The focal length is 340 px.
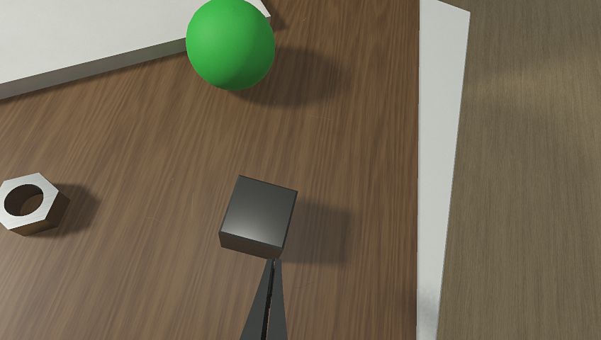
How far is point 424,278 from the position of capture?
0.24 m

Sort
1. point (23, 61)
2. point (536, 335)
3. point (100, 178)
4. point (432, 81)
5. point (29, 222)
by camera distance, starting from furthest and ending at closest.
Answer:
1. point (536, 335)
2. point (432, 81)
3. point (23, 61)
4. point (100, 178)
5. point (29, 222)

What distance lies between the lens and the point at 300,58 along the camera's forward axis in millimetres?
310

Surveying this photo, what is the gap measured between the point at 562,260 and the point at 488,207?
0.25 m

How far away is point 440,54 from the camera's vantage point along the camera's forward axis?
34.5 centimetres

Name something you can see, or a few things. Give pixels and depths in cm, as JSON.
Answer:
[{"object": "nut", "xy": [23, 193], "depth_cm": 21.3}, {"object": "cube", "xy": [257, 218], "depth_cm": 20.0}, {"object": "ball", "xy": [230, 44], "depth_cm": 22.8}]

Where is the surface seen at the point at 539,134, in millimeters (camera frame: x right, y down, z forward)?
(839, -123, 1188)

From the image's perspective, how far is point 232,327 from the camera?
0.21 metres

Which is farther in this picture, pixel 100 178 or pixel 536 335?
pixel 536 335

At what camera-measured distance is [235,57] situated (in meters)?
0.23

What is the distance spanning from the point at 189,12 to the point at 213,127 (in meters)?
0.12

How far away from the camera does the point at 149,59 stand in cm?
28.1

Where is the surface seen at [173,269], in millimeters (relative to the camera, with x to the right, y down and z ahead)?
(-81, 64, 216)

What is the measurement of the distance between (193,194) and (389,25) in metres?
0.26

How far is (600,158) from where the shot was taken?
1.19 m

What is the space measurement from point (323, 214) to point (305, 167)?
4.0 cm

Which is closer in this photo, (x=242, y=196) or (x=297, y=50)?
(x=242, y=196)

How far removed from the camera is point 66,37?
0.900 feet
